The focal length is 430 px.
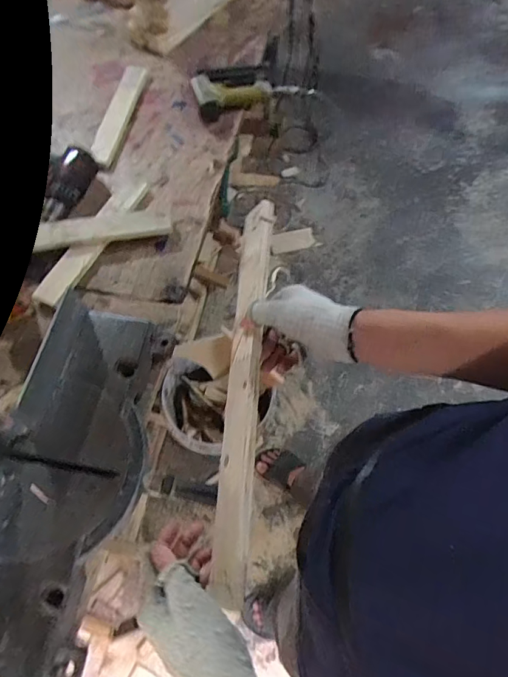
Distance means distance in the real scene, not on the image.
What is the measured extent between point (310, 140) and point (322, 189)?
10.23 inches

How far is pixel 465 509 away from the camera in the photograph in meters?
0.257

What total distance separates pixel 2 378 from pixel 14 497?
19.6 centimetres

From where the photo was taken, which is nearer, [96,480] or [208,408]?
[96,480]

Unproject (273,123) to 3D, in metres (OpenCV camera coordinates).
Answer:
(0.078, -0.875, 1.747)

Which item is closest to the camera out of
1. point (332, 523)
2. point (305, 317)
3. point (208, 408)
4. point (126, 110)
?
point (332, 523)

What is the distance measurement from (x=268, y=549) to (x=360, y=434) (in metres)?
0.802

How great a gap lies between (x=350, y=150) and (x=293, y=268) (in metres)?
0.594

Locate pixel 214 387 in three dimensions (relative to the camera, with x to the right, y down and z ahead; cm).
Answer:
(-10.8, 13.2, 116.4)

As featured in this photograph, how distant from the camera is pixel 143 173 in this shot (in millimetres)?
824

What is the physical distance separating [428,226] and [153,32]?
3.849ft

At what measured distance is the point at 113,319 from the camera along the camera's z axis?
0.628m

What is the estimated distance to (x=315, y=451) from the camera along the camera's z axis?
1314 millimetres

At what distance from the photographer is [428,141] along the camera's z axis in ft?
5.815

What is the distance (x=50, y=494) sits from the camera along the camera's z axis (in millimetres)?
518

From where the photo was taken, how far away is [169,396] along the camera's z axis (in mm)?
1153

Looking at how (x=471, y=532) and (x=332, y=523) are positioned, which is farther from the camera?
(x=332, y=523)

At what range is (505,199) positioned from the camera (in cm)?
169.0

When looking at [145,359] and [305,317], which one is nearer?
[305,317]

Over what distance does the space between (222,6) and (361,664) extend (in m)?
1.293

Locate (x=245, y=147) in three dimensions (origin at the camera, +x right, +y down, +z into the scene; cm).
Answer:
(-3.0, -70.4, 159.0)

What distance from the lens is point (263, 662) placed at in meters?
1.087

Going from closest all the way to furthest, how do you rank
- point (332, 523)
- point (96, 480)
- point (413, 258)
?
point (332, 523), point (96, 480), point (413, 258)
